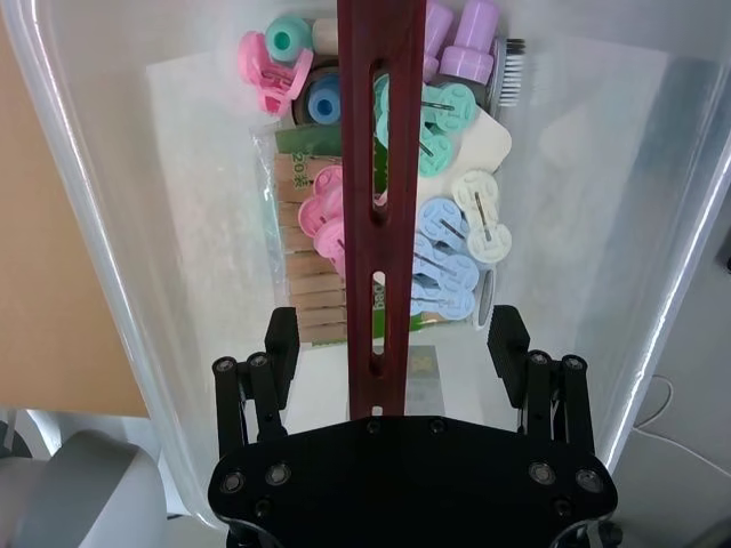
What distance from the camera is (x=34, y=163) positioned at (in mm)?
337

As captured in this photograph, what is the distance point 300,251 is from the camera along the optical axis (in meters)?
0.27

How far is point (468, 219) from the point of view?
0.26 m

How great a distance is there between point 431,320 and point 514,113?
0.482 feet

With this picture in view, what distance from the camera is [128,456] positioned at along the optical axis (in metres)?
0.53

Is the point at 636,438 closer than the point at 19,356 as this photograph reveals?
No

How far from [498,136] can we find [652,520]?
4.970 ft

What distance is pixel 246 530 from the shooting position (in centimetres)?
10.3

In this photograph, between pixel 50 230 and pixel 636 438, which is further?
pixel 636 438

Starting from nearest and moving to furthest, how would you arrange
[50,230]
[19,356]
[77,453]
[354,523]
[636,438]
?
[354,523] < [50,230] < [19,356] < [77,453] < [636,438]

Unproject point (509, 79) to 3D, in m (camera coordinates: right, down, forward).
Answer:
(0.082, -0.109, 0.247)

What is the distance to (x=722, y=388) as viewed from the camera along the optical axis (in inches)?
39.93

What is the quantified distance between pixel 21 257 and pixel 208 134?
24.7 centimetres

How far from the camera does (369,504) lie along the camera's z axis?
10.4 cm

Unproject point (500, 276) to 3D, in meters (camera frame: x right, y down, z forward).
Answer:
(0.096, 0.001, 0.312)

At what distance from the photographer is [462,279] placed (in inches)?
10.82

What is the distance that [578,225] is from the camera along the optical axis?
282 millimetres

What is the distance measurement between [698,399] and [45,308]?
127.3cm

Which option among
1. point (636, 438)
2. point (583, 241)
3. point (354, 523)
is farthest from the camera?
point (636, 438)

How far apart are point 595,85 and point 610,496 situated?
218 mm

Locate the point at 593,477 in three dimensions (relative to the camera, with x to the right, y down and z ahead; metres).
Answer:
(0.056, 0.050, 0.108)

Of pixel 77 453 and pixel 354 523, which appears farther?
pixel 77 453

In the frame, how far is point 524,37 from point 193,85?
18.3cm
